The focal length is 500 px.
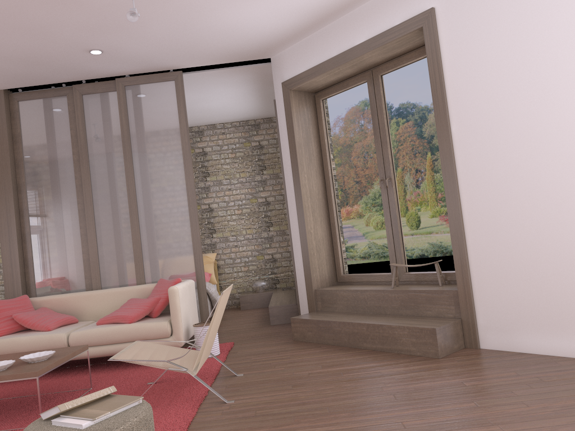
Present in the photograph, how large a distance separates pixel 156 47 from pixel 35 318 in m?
3.09

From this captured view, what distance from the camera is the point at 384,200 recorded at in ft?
17.0

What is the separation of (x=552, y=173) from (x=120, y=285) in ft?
15.3

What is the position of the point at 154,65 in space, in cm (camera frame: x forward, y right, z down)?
(573, -153, -173)

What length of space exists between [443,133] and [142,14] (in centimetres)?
287

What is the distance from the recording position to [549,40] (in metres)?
3.54

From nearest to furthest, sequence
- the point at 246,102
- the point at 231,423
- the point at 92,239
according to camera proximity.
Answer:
the point at 231,423
the point at 92,239
the point at 246,102

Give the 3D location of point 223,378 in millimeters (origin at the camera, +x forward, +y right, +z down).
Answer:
(4094, -524, 1341)

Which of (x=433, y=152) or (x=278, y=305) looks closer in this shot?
(x=433, y=152)

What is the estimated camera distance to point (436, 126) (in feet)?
13.9

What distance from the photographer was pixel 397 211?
16.7 ft

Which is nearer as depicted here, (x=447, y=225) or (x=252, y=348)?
(x=447, y=225)

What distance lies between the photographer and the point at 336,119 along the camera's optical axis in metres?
5.67

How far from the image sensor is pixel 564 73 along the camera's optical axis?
3.48 meters

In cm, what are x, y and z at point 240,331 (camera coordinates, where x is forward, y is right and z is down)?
(618, -58, 145)

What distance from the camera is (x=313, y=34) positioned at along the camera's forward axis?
536 cm

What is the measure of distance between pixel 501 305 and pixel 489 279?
217 millimetres

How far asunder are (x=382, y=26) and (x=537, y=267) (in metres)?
2.55

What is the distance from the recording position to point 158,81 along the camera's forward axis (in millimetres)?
5936

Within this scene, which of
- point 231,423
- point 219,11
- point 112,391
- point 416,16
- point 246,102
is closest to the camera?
point 112,391

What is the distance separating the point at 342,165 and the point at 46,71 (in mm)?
3465

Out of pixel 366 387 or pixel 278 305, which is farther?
pixel 278 305

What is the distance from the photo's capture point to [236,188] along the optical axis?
872 cm
